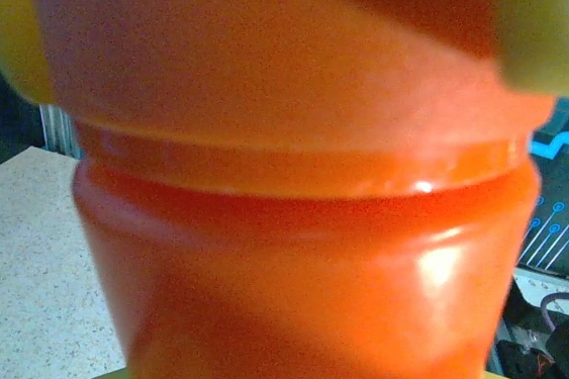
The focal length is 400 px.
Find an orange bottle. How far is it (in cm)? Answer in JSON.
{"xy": [305, 190], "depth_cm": 4.0}
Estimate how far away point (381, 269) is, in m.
0.039
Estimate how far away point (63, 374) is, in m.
0.365
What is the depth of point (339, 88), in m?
0.035
